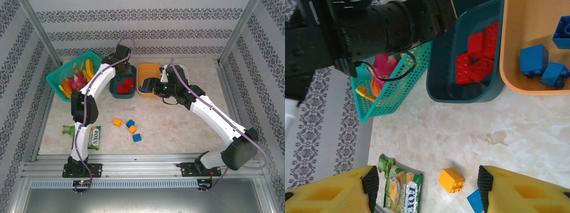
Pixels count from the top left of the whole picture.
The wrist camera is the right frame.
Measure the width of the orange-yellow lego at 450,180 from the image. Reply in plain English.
Somewhere near 5.3 centimetres.
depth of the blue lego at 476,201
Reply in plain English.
Its depth is about 30.4 centimetres.
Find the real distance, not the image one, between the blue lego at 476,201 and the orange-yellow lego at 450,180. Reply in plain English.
Straight line: 6.3 centimetres.
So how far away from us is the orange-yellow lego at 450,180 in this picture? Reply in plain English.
The depth is 34.9 centimetres.
